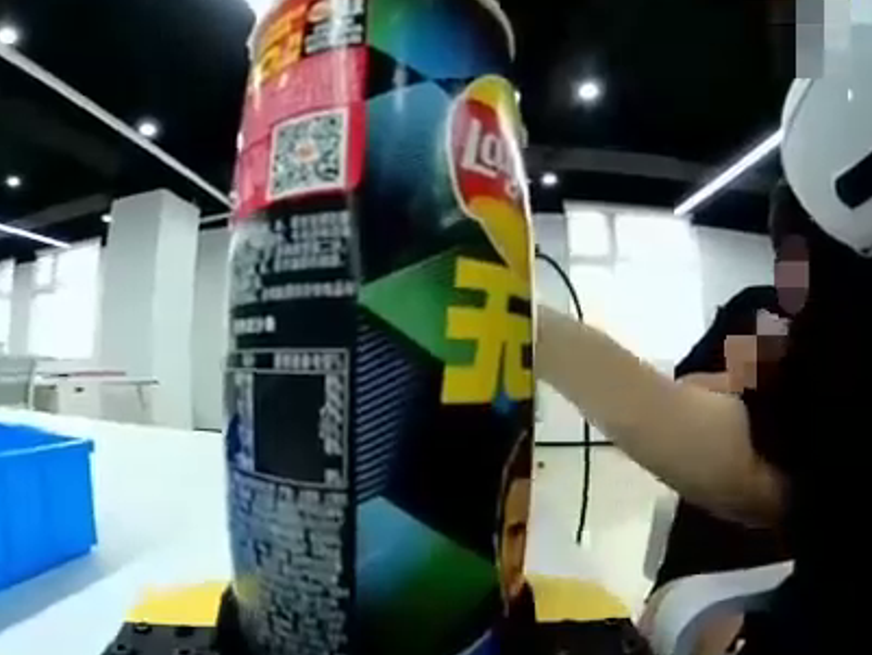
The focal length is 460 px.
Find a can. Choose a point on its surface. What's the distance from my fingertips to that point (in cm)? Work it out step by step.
Where the fingertips would meet: at (370, 540), depth ≈ 12.4 cm
Can: at (377, 355), depth ≈ 6.8 cm
Forward = object depth − fingertip depth = 6.8 − 12.4 = -5.6 cm
Right of the fingertips ≈ 0.2 cm
Down from the fingertips ≈ -5.2 cm
Distance = √(forward² + right² + down²) = √((-5.6)² + 0.2² + (-5.2)²) = 7.6 cm
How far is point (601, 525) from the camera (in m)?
2.28
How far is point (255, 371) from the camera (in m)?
0.07
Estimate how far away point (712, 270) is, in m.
4.30
